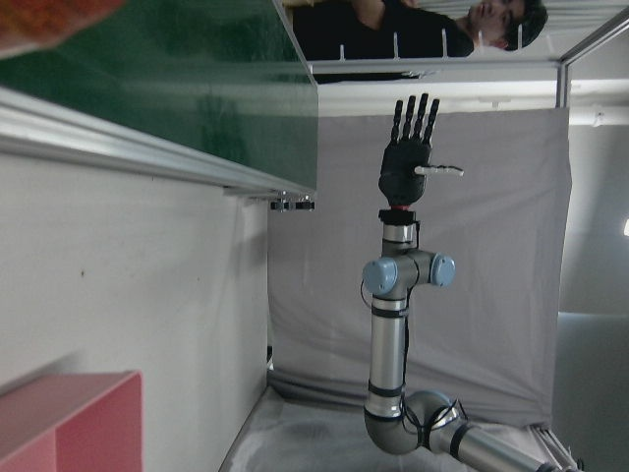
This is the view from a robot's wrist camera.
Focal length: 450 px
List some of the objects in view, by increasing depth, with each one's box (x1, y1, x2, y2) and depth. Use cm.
- pink box: [0, 372, 143, 472], 50.3 cm
- gray curtain: [268, 109, 571, 426], 146.1 cm

